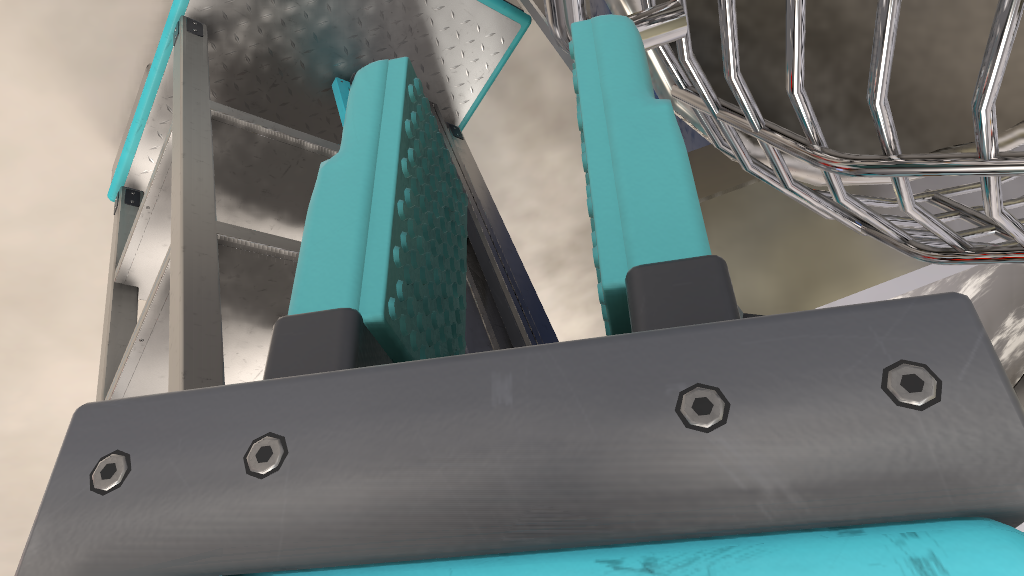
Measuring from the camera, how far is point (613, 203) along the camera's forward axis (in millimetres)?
87

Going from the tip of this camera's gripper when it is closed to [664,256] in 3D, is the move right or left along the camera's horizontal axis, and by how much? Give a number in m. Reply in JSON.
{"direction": "right", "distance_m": 0.018}

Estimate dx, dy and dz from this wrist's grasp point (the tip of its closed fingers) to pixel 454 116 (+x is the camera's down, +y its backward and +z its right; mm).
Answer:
(-310, -1240, -114)

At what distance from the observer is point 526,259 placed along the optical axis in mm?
1949

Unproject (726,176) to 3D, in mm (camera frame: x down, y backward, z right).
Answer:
(-109, -671, 209)

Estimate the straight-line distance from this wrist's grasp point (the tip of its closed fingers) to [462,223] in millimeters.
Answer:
22

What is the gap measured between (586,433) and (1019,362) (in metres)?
1.50

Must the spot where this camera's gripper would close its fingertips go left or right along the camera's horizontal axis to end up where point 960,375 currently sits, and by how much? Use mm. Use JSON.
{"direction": "right", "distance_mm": 39}

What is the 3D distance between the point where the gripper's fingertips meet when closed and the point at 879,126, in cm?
10.0

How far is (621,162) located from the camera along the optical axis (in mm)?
90

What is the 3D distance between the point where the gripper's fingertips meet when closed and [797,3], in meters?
0.08

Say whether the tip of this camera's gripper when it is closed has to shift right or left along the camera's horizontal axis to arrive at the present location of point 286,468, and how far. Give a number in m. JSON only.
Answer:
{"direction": "left", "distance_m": 0.022}

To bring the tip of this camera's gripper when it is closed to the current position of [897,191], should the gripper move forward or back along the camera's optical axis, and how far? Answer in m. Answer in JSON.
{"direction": "forward", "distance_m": 0.064}

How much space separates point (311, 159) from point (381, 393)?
40.77 inches

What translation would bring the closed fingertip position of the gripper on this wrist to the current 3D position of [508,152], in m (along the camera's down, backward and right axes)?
(-0.295, -1.527, -0.008)

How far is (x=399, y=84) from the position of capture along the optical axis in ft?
0.36

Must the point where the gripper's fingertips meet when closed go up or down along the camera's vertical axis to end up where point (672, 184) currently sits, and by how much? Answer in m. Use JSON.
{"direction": "down", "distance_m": 0.018}

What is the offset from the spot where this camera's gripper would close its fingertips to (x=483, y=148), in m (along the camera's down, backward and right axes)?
(-0.299, -1.496, -0.067)

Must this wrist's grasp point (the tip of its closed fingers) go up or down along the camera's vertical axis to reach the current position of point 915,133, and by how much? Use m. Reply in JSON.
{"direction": "up", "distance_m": 0.047}

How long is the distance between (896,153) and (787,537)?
0.15 m
